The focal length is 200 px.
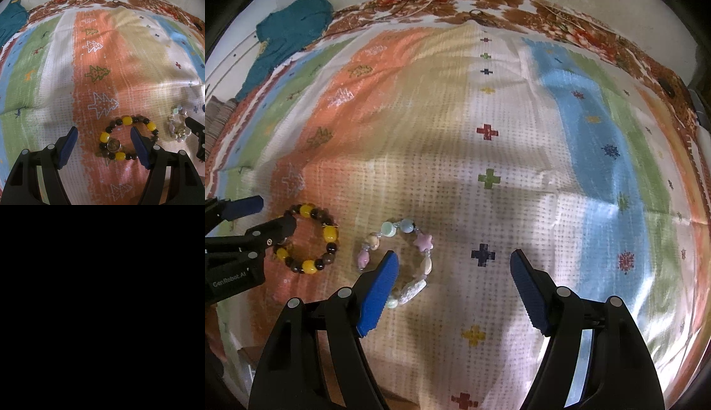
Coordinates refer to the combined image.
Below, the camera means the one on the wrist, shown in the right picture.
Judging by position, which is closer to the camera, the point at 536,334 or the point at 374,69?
the point at 536,334

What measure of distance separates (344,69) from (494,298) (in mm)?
368

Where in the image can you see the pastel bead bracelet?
[401, 258]

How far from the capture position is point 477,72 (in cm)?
20.7

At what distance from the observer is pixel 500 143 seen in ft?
0.540

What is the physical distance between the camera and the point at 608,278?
0.122 metres

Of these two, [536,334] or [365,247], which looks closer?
[536,334]

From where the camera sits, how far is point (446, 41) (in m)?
0.242

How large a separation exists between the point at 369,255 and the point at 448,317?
73mm

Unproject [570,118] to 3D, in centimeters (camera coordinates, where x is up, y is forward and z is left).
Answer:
(10.3, 18.3, -13.2)

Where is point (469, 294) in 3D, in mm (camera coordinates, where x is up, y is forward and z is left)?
(-60, 121, -8)

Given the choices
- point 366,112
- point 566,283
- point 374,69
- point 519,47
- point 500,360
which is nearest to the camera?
point 500,360

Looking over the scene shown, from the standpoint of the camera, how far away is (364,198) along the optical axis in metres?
0.146

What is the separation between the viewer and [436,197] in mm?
144

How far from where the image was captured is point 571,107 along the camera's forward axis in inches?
7.56

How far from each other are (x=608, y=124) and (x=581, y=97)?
0.056 m

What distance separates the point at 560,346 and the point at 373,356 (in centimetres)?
13.2

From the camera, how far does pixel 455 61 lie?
0.218 metres
